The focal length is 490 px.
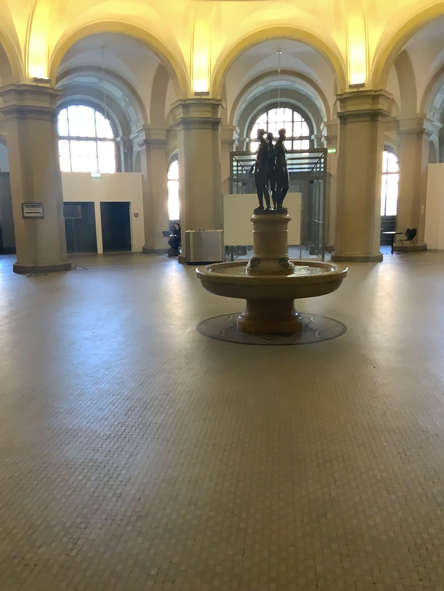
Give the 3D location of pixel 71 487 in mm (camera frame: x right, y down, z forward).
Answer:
(-839, 1115, 2760)

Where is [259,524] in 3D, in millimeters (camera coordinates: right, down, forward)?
(186, 1151, 2402)

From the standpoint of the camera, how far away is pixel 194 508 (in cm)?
254

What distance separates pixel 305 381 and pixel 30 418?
2321 millimetres

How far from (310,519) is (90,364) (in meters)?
3.08

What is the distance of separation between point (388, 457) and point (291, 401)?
103 cm

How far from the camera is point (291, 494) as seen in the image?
2.65 metres

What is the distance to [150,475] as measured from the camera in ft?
9.40

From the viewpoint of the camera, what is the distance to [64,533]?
2.36 meters

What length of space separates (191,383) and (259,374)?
0.66 meters

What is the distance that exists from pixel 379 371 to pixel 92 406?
8.63 feet

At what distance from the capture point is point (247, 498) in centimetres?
262

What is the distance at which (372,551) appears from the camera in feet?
7.25

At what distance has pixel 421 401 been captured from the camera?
155 inches

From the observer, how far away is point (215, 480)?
2.81 m

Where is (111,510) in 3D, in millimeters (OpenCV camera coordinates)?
(-568, 1145, 2537)

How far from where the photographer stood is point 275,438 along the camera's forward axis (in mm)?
3318
